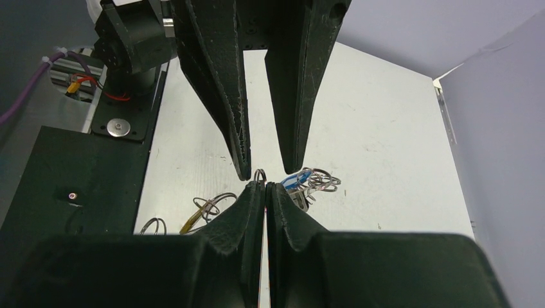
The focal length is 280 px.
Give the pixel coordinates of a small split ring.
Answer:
(259,174)

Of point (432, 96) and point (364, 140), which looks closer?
point (364, 140)

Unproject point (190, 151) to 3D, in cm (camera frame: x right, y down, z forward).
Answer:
(-12.3, -0.3, 42.9)

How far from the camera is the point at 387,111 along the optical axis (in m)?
0.667

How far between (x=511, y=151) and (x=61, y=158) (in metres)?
0.861

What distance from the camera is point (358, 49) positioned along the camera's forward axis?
2.433 ft

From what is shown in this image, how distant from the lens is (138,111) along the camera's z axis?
412 mm

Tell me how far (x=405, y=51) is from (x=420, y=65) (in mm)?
83

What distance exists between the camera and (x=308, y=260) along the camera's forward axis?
0.042 meters

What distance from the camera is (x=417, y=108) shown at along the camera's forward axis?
726 millimetres

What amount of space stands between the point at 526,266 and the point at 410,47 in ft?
1.837

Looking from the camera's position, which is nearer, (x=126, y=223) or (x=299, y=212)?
(x=299, y=212)

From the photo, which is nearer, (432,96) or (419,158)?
(419,158)

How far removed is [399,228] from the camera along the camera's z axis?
1.785 feet

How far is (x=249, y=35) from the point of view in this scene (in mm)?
152

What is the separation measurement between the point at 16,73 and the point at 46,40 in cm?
6.8

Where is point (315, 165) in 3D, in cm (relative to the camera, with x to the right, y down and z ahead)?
(8.3, 2.2, 51.8)

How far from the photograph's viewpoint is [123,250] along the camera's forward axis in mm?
32
